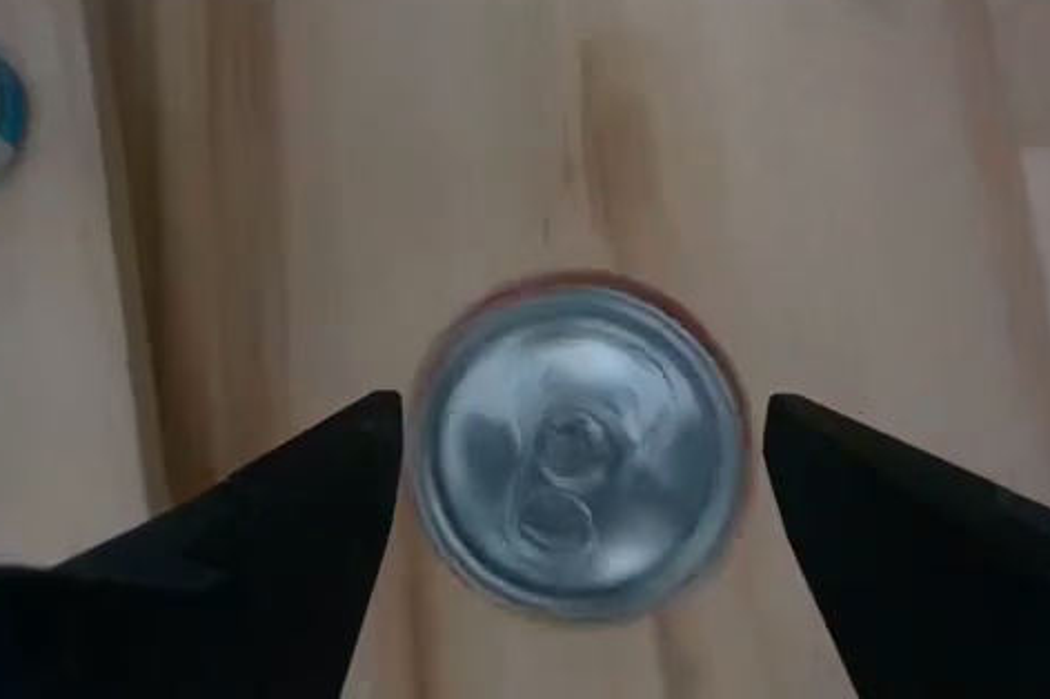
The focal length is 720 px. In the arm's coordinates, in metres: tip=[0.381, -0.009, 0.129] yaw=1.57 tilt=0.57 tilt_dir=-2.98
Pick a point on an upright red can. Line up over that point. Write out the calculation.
Upright red can: at (583, 450)
Going straight down, the gripper lands at: (592, 432)
Error right in the picture ≈ -0.001 m
Error up in the picture ≈ -0.003 m
Picture right, in the arm's axes = (cos(yaw), sin(yaw)) = (cos(1.57), sin(1.57)) = (0.001, 1.000)
Picture up, in the arm's axes = (-sin(yaw), cos(yaw)) = (-1.000, 0.001)
Move = error right · picture right + error up · picture up = -0.001 · (0.001, 1.000) + (-0.003) · (-1.000, 0.001) = (0.003, -0.001) m
Target = tip + move = (0.381, -0.009) + (0.003, -0.001) = (0.384, -0.010) m
Length of the move = √(0.003² + (-0.001)²) = 0.003 m
Lined up before the move (within 0.02 m)? 0.003 < 0.02, so yes
